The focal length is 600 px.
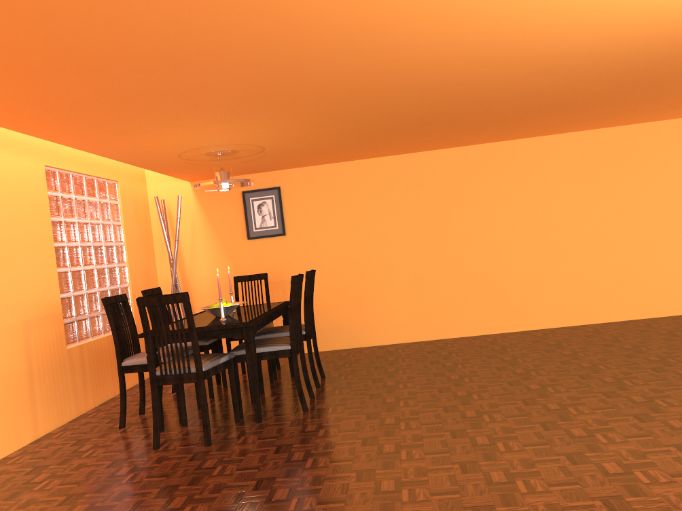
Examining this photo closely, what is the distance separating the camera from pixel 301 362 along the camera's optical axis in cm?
382

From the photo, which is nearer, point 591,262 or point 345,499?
point 345,499

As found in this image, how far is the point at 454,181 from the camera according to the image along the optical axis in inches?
214

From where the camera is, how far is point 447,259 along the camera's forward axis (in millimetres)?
5461

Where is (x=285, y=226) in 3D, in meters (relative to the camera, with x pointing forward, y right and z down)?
(5.59, -0.51, -0.27)

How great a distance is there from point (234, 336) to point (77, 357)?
1.45 m

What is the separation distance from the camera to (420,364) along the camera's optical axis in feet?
14.7

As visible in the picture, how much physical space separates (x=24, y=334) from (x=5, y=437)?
60cm

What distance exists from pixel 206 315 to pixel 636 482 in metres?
2.89

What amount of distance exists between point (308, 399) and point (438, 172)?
257 cm

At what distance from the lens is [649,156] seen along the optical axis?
529 cm

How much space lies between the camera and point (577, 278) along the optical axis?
211 inches

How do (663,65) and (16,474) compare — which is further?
(663,65)

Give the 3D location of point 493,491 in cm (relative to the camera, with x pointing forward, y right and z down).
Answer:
(216, 55, 85)

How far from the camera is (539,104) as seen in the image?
392cm

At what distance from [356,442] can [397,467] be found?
1.33 ft

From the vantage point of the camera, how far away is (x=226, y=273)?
5.65m

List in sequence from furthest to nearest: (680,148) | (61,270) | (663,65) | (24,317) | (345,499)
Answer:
(680,148) → (61,270) → (24,317) → (663,65) → (345,499)

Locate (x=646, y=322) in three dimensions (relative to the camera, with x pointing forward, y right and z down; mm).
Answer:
(5122, 2594, 571)

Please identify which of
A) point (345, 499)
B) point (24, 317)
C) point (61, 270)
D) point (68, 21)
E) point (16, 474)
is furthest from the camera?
point (61, 270)

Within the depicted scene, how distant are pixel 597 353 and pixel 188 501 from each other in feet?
9.75

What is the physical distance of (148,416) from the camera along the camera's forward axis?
12.7 ft

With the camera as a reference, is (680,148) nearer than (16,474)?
No
